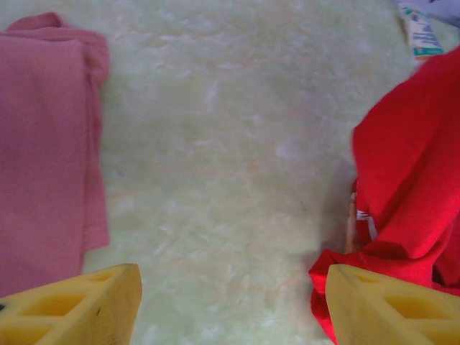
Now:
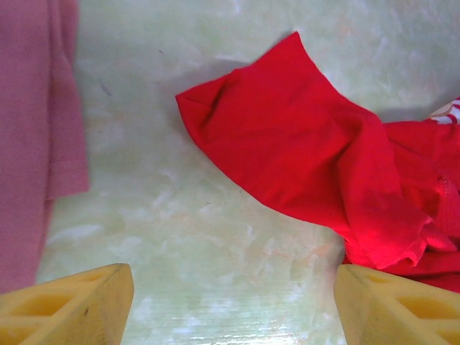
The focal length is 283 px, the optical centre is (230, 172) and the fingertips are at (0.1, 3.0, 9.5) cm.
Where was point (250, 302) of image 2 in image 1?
[233, 328]
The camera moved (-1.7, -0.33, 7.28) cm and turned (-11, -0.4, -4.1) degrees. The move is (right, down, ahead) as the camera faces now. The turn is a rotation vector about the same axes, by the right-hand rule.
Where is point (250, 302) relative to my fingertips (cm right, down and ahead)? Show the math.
Match in image 1: (233, 328)
Lens distortion: small
Without the rotation = (233, 328) rotated by (11, 0.4, 4.1) degrees = (226, 263)
Disparity in y = 263 - 302 = -39 px
Pixels from centre = 263 - 172 = 91 px
Depth = (focal length * move down - pixels from centre * move ahead) / disparity = (283 * (-0.33) - 91 * 7.28) / (-39) = (-93.39 - 662.48) / (-39) = -755.87 / (-39) = 19.4 cm
Right of the camera = (x - centre x) * depth / focal length = (250 - 230) * 19.4 / 283 = 1.4 cm
Down from the camera = (y - centre y) * depth / focal length = (302 - 172) * 19.4 / 283 = 8.9 cm
Offset = (right, down, depth) - fingertips = (1.4, 8.9, 19.4) - (0.1, 3.0, 9.5) = (1.3, 5.9, 9.9) cm
Between the fingers? no
